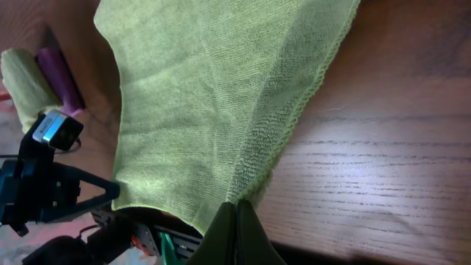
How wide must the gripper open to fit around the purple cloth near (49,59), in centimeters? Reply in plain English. The estimated width of the purple cloth near (49,59) is 3.6 centimeters.
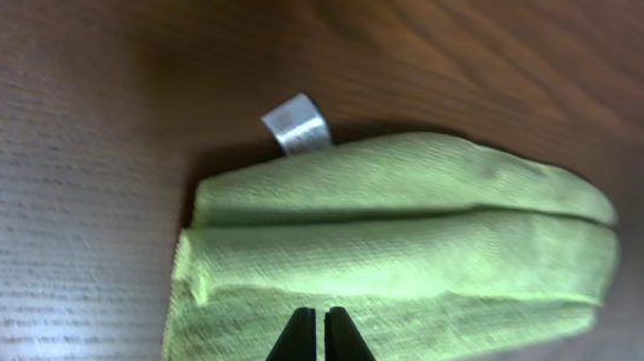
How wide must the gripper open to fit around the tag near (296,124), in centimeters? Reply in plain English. The estimated width of the tag near (296,124) is 2.3 centimeters.
